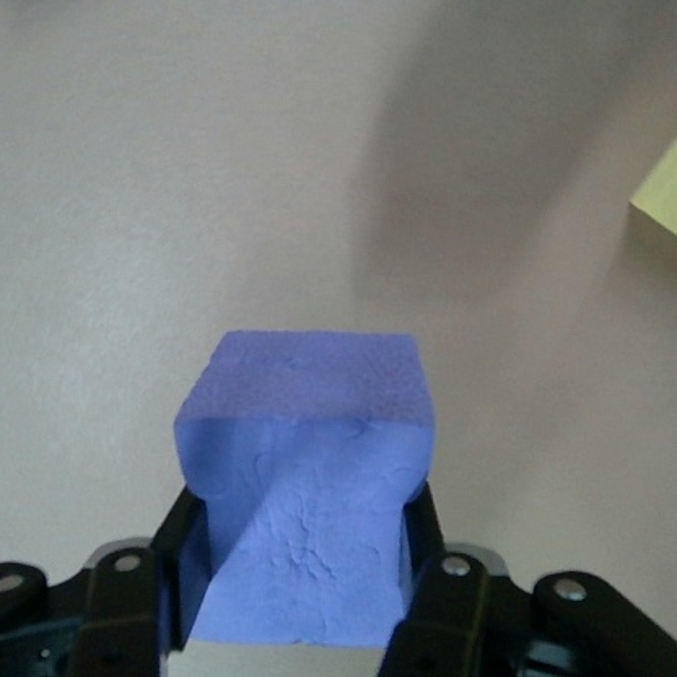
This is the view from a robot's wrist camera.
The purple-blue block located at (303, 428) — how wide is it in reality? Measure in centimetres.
5.1
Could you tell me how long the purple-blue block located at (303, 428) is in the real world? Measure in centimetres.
7.7
